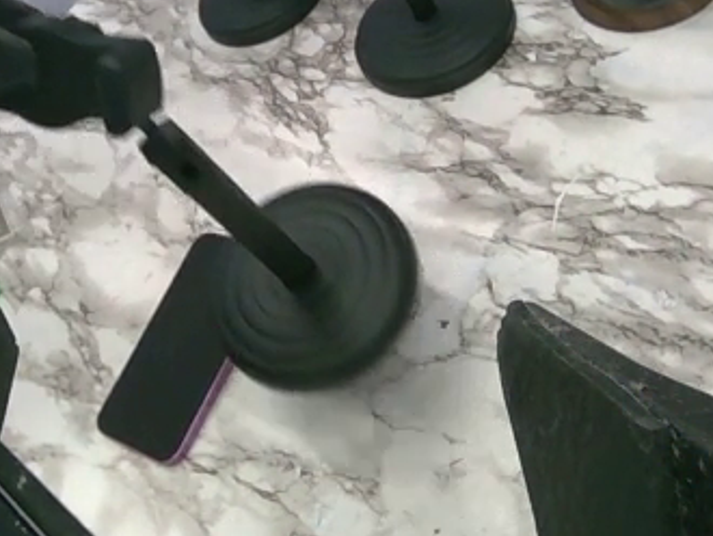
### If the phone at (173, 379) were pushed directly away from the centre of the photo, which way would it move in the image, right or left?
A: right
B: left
B

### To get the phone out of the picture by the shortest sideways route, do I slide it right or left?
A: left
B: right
A

